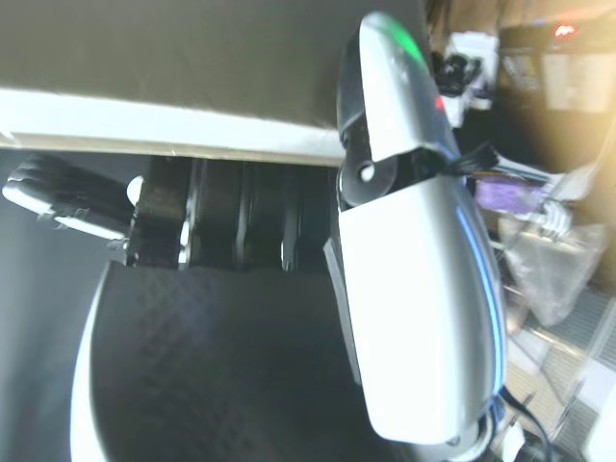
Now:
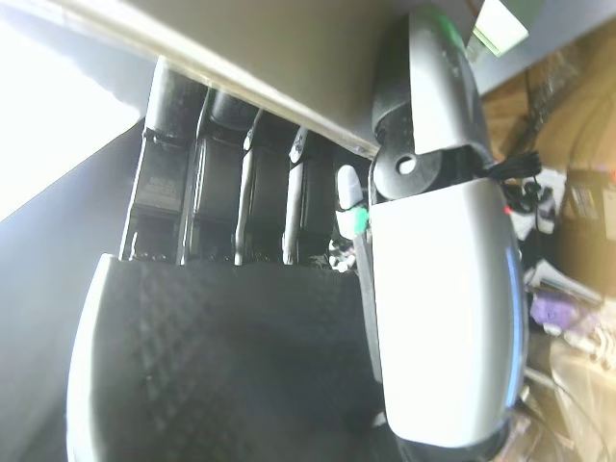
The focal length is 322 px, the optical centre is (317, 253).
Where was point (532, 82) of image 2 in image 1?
out of view
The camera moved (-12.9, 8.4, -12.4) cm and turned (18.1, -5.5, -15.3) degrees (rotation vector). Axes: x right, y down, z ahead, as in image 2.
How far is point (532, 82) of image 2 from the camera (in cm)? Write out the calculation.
Match in image 1: out of view, so can't triangulate
Depth by eye ≈ 82.7 cm
